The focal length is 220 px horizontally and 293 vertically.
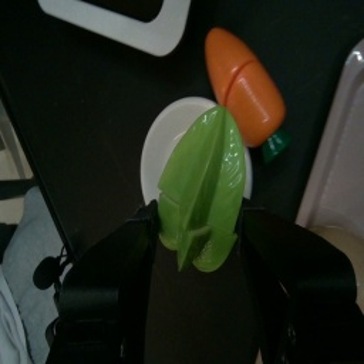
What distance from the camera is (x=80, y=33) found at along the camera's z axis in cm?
29.5
